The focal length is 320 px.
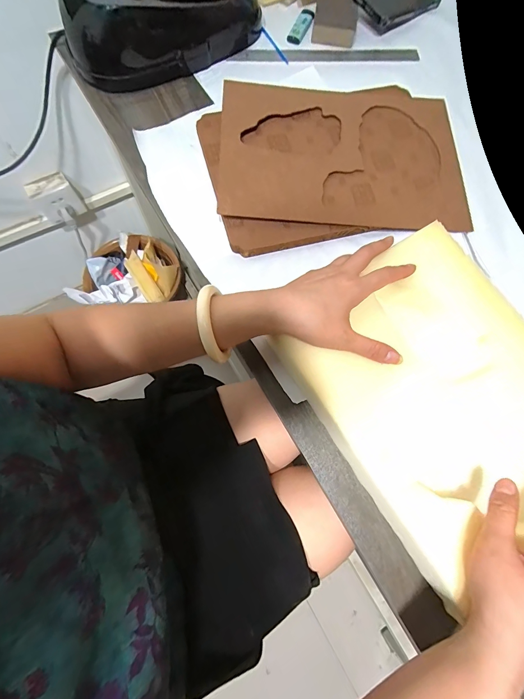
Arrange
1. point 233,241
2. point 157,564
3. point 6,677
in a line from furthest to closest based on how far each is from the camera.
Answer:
point 233,241 > point 157,564 > point 6,677

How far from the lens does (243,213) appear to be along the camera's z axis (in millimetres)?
407

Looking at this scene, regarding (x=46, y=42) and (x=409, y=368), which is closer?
(x=409, y=368)

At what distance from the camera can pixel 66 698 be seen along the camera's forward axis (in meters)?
0.163

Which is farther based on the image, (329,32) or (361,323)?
(329,32)

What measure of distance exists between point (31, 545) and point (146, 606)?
0.091 m

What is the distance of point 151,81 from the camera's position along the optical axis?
19.08 inches

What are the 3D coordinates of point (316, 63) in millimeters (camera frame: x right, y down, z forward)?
(90, -471, 533)

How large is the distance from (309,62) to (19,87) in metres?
0.487

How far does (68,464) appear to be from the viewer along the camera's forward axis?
0.228m

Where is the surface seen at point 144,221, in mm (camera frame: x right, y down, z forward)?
(-334, -364, 920)

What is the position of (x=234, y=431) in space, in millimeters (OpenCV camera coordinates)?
(-37, 108, 429)

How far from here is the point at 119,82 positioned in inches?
18.80

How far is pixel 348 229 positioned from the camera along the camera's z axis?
424 millimetres

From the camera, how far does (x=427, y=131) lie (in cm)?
47.9

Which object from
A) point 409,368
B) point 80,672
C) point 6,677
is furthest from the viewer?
point 409,368

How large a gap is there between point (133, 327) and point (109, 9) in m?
0.429

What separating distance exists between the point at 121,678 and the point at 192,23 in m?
0.726

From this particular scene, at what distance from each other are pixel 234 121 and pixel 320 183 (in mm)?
150

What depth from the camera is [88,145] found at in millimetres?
686

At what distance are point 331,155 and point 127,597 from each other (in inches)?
20.49

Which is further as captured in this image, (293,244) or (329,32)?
(329,32)

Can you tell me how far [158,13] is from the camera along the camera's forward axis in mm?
441
